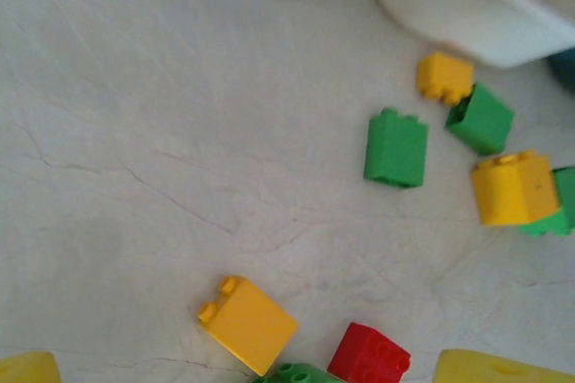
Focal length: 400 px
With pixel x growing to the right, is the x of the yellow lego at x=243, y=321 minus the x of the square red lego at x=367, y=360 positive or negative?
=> negative
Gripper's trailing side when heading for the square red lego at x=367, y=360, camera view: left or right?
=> left
